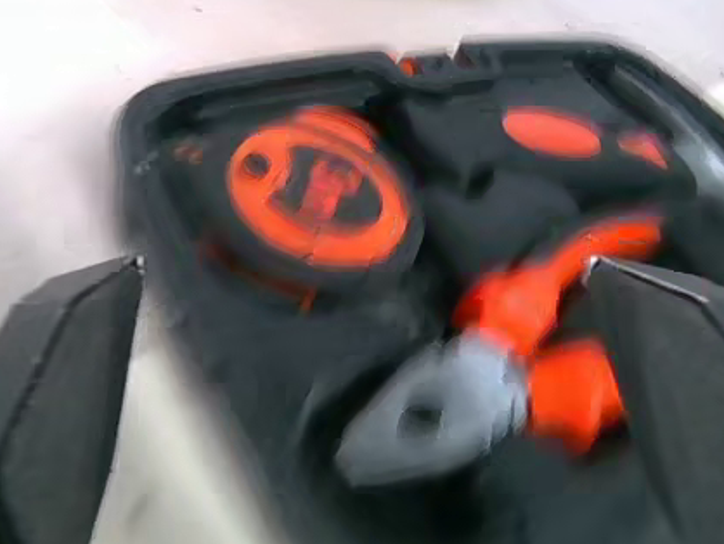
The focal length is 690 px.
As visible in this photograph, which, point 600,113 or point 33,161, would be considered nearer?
point 33,161

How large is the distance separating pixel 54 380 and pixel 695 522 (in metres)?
0.07

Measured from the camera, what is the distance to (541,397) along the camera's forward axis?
0.483 feet

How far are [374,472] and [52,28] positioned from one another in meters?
0.17

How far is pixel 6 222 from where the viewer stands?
0.15m

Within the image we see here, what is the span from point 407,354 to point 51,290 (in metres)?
0.08

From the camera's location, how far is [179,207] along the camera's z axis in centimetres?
15.3

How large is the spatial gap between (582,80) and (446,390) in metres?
0.17

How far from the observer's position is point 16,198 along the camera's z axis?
161 millimetres

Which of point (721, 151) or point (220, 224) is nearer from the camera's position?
point (220, 224)

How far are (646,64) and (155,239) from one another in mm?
224

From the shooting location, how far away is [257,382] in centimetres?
13.0

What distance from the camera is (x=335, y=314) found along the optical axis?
5.87 inches

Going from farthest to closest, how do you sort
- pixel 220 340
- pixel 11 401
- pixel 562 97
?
pixel 562 97, pixel 220 340, pixel 11 401

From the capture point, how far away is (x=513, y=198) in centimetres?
19.6

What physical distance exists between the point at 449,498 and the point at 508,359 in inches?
1.36

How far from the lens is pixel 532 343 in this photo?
0.516ft

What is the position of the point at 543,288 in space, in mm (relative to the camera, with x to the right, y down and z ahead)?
(43, 4, 168)

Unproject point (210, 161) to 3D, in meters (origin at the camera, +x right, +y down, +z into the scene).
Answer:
(-0.036, -0.026, 0.159)

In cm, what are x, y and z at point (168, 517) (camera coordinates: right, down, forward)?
(-3.6, 4.5, 12.5)

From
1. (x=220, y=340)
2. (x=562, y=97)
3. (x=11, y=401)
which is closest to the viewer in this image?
(x=11, y=401)

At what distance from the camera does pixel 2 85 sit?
18.3cm

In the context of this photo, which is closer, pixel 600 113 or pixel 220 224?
pixel 220 224
